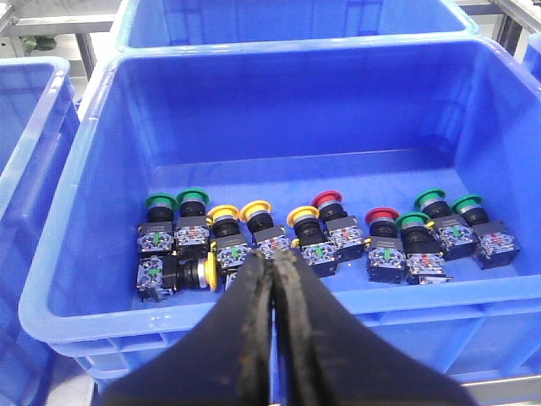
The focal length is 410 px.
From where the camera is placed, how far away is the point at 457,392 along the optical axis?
0.055 meters

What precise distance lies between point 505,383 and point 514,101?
0.266 m

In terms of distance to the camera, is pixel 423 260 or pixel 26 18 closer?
pixel 423 260

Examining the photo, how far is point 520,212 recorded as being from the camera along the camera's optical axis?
1.393 feet

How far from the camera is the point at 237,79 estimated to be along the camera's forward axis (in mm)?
473

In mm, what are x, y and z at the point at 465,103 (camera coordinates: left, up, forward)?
(-237, 99, 511)

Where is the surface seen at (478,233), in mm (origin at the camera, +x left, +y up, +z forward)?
(-218, -51, 438)

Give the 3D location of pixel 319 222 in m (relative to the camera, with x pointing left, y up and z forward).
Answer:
(-0.053, -0.043, 0.458)

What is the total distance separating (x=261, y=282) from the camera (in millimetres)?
99

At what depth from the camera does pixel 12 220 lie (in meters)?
0.311

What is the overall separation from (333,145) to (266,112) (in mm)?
109

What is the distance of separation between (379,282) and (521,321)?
15.7 centimetres

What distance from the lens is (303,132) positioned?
21.18 inches

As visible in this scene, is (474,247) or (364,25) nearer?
(474,247)

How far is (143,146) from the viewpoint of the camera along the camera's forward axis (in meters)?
0.507

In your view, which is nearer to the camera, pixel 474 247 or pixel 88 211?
pixel 88 211

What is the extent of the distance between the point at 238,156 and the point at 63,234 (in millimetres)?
302

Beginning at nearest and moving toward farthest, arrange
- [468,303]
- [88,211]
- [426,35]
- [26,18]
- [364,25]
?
[468,303] < [88,211] < [426,35] < [364,25] < [26,18]

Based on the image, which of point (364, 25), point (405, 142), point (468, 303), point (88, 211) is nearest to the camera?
point (468, 303)

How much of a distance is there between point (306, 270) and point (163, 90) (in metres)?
0.416

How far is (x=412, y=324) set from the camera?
0.901 ft

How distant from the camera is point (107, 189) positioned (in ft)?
1.219

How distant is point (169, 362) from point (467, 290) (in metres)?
0.229
